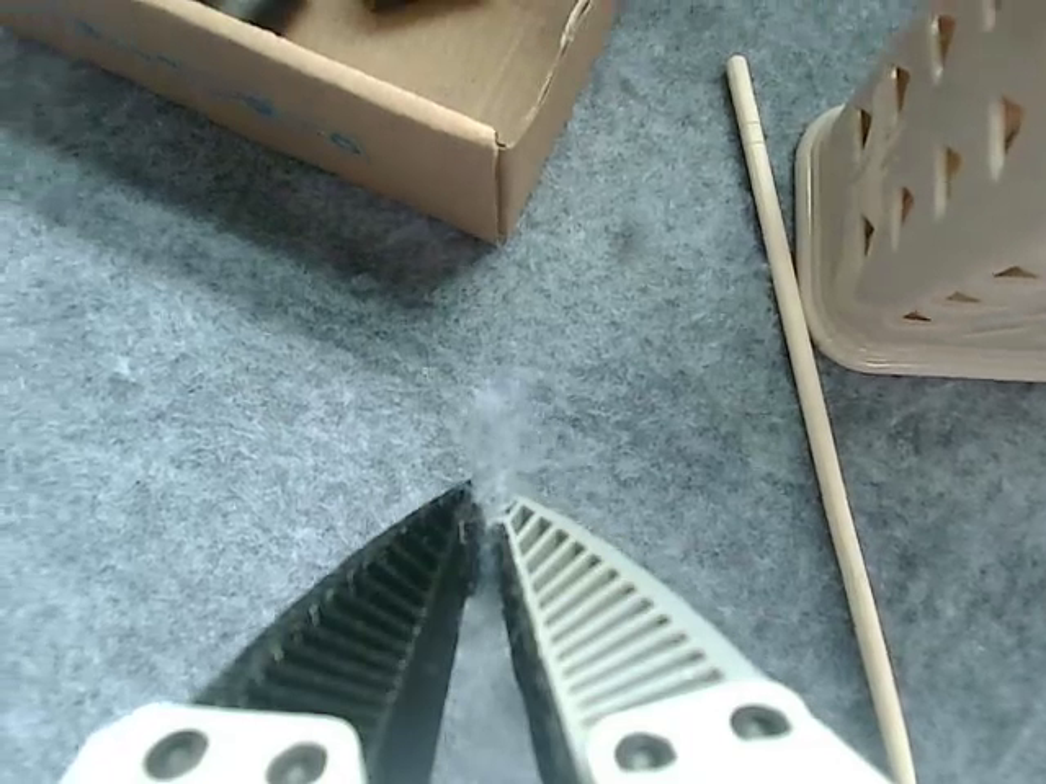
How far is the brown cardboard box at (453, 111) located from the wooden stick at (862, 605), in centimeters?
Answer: 14.5
